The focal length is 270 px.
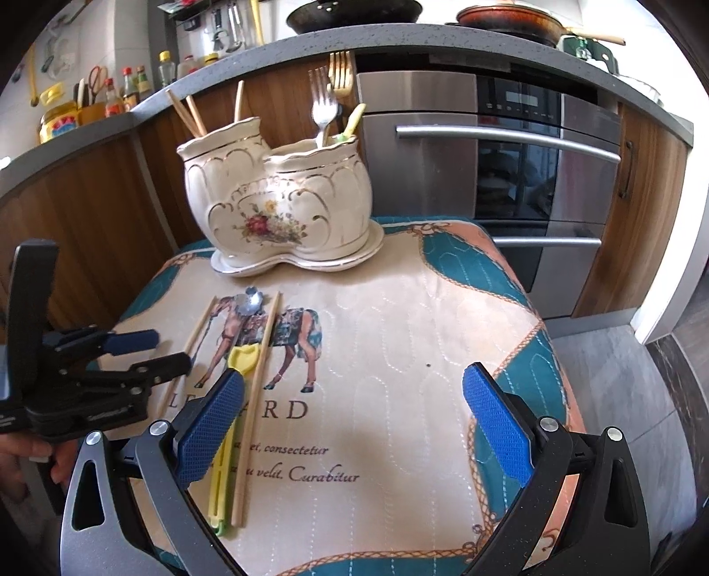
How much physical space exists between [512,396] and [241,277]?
26.5 centimetres

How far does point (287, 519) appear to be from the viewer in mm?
97

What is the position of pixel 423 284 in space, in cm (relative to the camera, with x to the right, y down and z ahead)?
(5.7, -0.7, 22.3)

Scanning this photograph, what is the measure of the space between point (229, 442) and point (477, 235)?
296mm

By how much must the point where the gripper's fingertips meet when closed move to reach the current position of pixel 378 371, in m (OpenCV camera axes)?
(0.014, 0.012, 0.035)

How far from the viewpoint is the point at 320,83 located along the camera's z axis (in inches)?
8.00

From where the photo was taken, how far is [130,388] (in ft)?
0.363

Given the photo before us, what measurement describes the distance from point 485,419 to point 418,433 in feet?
0.170

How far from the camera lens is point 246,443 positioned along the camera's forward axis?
0.133 metres

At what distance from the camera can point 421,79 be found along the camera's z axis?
33.0cm

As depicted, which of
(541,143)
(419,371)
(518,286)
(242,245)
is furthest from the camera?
(541,143)

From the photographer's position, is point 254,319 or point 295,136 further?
point 295,136

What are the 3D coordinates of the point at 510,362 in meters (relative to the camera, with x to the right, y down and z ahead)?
(0.099, 0.044, 0.149)

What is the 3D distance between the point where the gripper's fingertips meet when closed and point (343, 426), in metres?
0.039

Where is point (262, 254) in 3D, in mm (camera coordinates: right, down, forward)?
(-88, -37, 248)

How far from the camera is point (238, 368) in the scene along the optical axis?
174 mm

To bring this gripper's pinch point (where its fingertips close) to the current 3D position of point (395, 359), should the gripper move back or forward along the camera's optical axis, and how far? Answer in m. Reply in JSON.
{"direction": "forward", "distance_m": 0.041}

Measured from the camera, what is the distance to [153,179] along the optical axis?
0.440 m

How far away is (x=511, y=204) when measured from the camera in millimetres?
458

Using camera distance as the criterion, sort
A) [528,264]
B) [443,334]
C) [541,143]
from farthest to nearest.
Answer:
[528,264] > [541,143] > [443,334]

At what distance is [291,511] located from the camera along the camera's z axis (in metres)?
0.101

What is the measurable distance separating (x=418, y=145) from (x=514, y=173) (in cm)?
19.5

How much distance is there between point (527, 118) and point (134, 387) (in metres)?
0.617

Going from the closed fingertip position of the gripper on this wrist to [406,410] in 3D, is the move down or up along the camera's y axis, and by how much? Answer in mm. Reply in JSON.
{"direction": "down", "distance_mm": 29}

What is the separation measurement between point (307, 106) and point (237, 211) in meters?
0.290

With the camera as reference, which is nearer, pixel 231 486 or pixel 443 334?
pixel 231 486

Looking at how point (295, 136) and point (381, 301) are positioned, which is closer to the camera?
point (381, 301)
